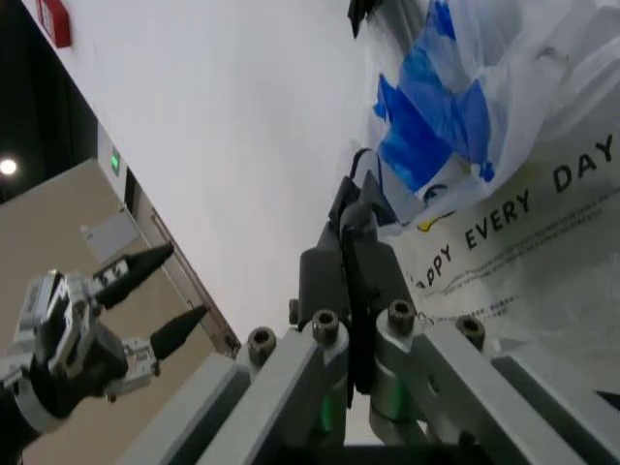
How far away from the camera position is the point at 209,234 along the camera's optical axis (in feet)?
2.743

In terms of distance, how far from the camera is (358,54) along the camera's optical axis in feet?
1.457

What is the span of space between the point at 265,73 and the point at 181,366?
1974 mm

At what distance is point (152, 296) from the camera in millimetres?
2217

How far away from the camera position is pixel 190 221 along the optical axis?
873 mm

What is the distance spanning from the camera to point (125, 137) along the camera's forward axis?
3.024ft

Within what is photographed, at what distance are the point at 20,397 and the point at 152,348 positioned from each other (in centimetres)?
10.6

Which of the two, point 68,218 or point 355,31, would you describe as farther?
point 68,218

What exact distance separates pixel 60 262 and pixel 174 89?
73.74 inches

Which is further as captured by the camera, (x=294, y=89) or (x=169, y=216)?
(x=169, y=216)

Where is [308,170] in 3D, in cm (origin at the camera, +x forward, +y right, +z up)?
(57.1, 0.3, 8.7)

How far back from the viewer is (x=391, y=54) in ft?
1.259

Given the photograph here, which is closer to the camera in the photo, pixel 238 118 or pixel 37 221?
pixel 238 118

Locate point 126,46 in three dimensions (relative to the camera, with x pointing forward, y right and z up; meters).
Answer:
(0.758, -0.438, 0.343)

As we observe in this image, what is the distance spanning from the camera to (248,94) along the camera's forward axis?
1.931 ft

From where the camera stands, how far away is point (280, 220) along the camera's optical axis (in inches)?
26.01

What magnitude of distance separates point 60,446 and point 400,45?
2.173 metres

